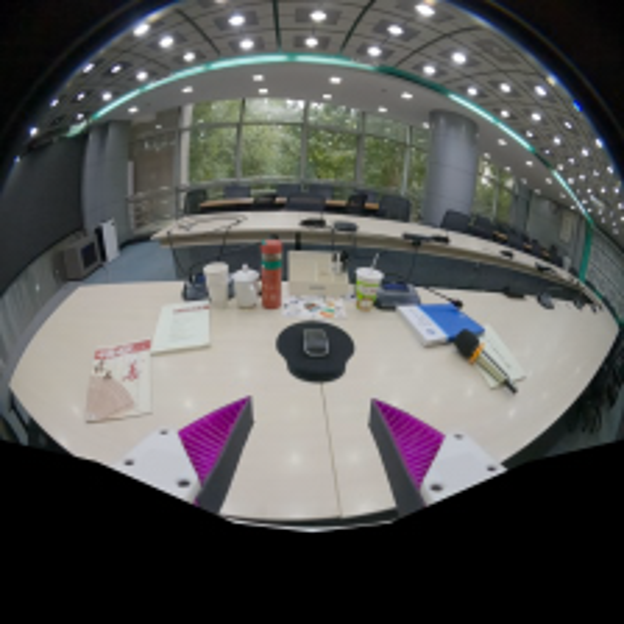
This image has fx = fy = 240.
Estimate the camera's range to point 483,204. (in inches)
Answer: 215.0
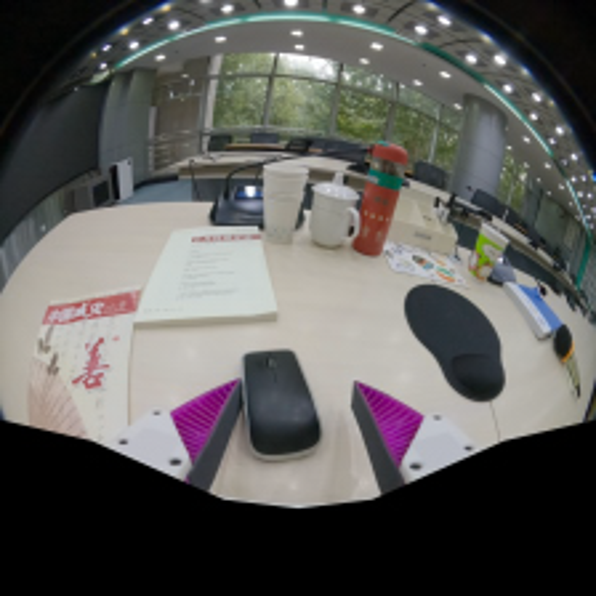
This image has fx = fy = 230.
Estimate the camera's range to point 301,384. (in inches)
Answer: 7.0
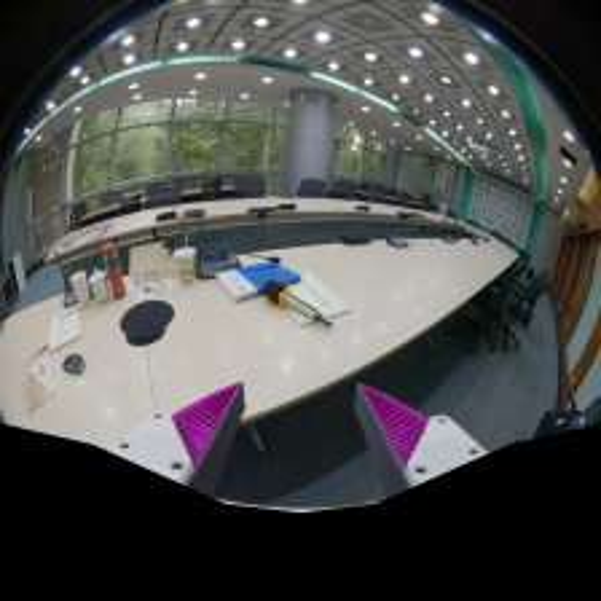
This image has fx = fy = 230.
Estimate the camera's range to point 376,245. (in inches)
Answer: 63.6
